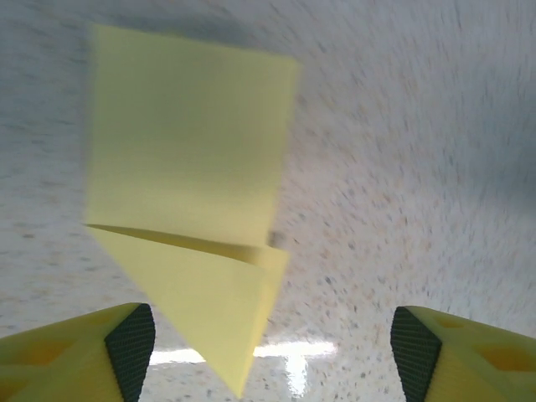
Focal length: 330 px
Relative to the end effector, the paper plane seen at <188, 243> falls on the left.
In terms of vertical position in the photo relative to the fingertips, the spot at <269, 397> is further down.
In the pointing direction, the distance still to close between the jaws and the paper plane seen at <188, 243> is 3.2 in.
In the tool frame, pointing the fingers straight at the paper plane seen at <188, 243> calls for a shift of 1.8 in left and 1.2 in down.
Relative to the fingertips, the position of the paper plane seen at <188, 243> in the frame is higher.
